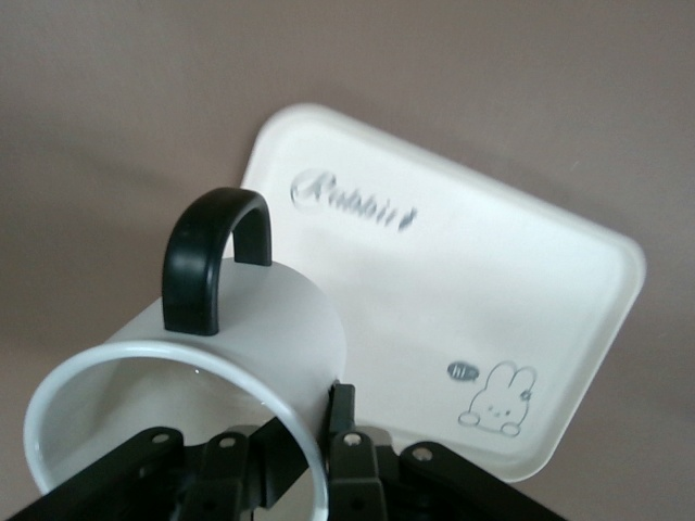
How much distance separates the camera from the spot at [197, 408]?
1. 4.3 cm
2. 19.5 cm
3. 9.2 cm
-> 2
From this vantage point, how far off is the white cup at [277, 327]?
1. 30.9 cm
2. 14.1 cm
-> 2
If I'm looking through this camera, how far away is the tray at [434, 272]?
1. 15.5 cm
2. 30.4 cm
3. 7.9 cm
-> 2
Which is nearer in depth, the spot at [443, 98] or the spot at [387, 466]?
1. the spot at [443, 98]
2. the spot at [387, 466]
-> 2
